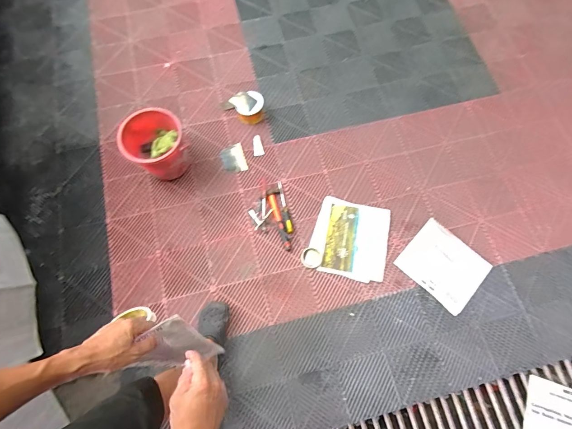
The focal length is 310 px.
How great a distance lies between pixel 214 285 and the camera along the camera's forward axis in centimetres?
128.7

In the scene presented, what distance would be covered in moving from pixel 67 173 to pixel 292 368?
143.7 cm

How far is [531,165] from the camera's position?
4.822 feet

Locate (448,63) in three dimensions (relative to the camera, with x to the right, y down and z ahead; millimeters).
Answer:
(864, -800, 1648)

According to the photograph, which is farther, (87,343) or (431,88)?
(431,88)

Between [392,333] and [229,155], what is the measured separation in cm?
106.0

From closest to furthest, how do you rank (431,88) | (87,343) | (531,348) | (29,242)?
(87,343), (531,348), (29,242), (431,88)

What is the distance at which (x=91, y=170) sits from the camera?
1552 millimetres

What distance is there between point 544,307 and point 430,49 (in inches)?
54.09

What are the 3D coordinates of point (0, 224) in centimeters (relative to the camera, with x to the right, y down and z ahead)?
(-111.1, 4.0, 120.9)

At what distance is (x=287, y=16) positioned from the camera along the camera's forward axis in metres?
1.73

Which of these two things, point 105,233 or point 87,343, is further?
point 105,233

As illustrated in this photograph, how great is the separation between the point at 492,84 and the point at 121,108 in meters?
1.96

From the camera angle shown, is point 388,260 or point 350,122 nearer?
point 388,260

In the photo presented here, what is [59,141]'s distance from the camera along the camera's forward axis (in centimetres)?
167.9

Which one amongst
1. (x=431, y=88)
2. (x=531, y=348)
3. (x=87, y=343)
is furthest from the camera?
(x=431, y=88)

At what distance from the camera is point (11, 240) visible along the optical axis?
124.5 cm

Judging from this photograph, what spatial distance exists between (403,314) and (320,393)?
0.45 metres

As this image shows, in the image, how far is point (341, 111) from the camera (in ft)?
5.16

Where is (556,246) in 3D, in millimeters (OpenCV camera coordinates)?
(1188, 142, 1344)

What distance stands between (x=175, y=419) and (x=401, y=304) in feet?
3.34

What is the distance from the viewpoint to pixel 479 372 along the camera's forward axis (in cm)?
115.6

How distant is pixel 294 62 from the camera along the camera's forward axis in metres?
1.68
